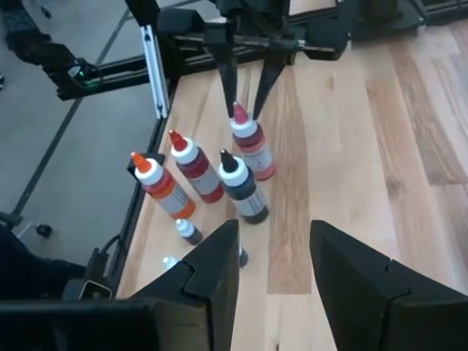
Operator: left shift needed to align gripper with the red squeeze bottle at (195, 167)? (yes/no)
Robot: Yes
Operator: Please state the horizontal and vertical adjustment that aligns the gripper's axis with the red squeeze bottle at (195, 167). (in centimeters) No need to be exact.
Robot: Left: 7 centimeters; down: 6 centimeters
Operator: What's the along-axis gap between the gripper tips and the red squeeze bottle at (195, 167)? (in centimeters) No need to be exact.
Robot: ~24 centimeters
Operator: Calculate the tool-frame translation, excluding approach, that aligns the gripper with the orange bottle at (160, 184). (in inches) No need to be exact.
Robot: Left: 4 inches; down: 3 inches
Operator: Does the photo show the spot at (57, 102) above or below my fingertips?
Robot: Above
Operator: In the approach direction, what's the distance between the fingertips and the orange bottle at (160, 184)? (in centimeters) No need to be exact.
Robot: ~23 centimeters
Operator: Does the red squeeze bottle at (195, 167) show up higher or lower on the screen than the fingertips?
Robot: Higher
